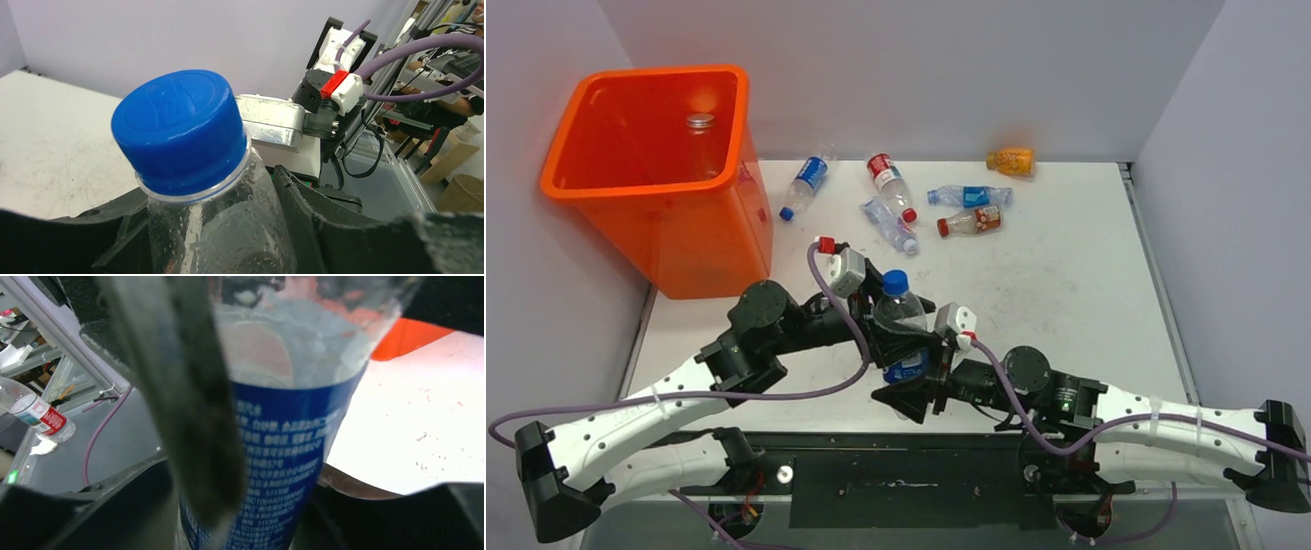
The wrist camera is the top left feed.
<question>Right or left: which way to slide the gripper toward the blue cap @ (x=177, y=126)? Reply in plain English.</question>
<answer>The blue cap @ (x=177, y=126)? left.</answer>
